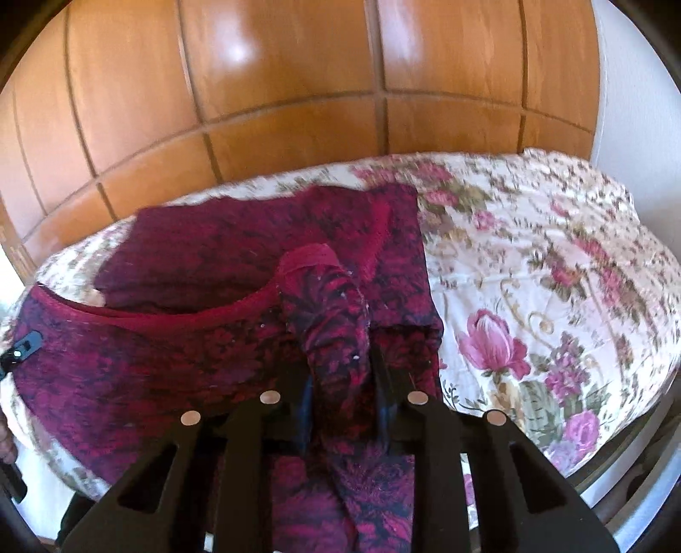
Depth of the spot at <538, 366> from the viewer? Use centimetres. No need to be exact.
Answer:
16 cm
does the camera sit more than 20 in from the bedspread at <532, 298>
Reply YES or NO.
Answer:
NO
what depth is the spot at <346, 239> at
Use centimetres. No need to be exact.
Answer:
22 cm
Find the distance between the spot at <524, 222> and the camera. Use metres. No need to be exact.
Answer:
0.31 m
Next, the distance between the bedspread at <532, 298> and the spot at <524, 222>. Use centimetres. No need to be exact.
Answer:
16 cm
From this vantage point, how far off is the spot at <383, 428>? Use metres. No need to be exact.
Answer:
0.08 m
